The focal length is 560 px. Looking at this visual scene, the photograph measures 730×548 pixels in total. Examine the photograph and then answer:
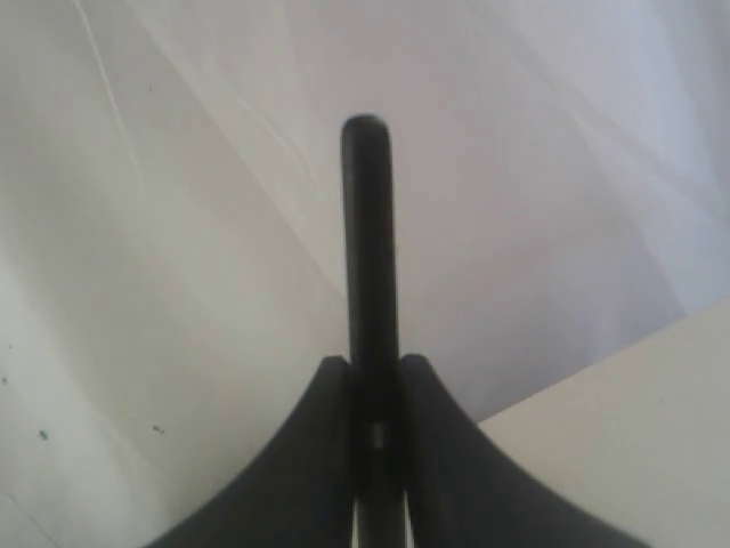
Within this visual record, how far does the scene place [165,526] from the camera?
0.58 m

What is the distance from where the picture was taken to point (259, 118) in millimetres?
444

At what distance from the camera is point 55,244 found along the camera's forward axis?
47.9 cm

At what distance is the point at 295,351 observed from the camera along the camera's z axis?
0.51m

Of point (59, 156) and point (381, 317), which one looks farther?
point (59, 156)

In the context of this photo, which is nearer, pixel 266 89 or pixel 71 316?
pixel 266 89

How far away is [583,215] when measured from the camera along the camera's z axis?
474 millimetres

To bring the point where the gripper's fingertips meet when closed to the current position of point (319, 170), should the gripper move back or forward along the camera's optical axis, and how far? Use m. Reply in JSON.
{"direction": "forward", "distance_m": 0.337}

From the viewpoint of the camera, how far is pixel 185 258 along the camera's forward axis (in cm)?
48.1

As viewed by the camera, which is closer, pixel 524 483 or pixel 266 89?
pixel 524 483

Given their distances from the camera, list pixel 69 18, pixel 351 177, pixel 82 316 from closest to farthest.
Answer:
pixel 351 177 → pixel 69 18 → pixel 82 316

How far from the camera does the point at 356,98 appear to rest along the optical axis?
44.0cm

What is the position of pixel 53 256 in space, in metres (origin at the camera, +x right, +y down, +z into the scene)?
(-0.265, 0.006, 0.482)

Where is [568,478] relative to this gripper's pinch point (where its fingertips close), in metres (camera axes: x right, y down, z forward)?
(0.126, 0.110, 0.235)

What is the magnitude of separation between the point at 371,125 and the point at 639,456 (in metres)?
0.33

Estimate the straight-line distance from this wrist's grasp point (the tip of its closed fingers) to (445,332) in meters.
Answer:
0.39

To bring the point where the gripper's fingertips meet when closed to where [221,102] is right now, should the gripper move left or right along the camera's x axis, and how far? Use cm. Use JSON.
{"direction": "left", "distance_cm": 11.3}

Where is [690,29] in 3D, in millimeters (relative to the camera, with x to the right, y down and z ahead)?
(247, -168, 431)

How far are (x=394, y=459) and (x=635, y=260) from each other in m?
0.45

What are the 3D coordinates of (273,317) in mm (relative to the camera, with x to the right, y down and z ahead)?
(-82, 60, 499)

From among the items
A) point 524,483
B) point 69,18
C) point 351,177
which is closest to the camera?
point 524,483

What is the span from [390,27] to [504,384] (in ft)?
1.06

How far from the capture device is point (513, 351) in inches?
20.06

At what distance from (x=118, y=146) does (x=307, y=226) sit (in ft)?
0.53

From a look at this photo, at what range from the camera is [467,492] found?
0.07 m

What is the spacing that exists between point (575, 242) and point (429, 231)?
12.5 centimetres

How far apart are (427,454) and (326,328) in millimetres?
424
